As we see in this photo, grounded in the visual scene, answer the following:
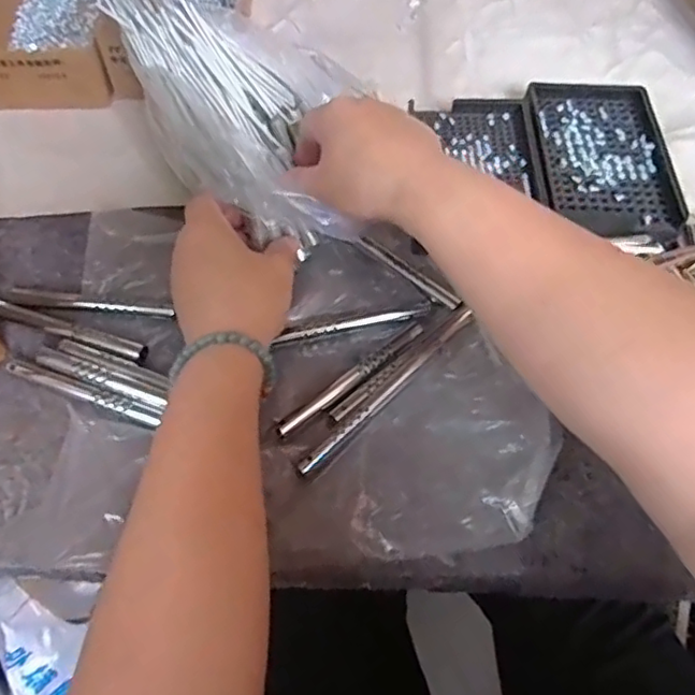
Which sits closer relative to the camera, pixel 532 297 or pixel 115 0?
pixel 532 297

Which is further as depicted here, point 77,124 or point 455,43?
point 455,43

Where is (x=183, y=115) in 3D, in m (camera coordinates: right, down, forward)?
(-0.107, -0.151, 0.415)

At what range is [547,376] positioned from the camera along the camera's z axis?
28.3cm

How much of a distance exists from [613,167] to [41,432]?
1.376 ft

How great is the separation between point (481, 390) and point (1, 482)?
0.278 metres

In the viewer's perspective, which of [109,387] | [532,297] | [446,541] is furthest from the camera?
[109,387]

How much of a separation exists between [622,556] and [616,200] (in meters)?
0.238

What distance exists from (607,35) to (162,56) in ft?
1.277

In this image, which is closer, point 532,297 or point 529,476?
point 532,297

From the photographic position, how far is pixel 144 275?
435mm

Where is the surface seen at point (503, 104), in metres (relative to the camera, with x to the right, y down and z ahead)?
(0.119, -0.187, 0.496)

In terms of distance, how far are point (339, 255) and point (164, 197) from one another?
13.6 centimetres

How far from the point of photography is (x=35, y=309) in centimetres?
41.7

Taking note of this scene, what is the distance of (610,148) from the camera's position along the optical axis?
47.4 centimetres

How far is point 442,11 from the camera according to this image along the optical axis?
0.587 m

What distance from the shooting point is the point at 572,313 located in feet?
0.886

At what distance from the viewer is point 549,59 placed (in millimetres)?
547

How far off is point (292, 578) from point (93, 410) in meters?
0.149

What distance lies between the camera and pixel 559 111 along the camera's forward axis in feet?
1.617

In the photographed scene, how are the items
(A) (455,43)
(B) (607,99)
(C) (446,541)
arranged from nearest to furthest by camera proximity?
1. (C) (446,541)
2. (B) (607,99)
3. (A) (455,43)

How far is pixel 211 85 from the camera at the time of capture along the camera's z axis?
0.408m

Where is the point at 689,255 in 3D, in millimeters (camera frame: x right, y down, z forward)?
(230, -63, 440)
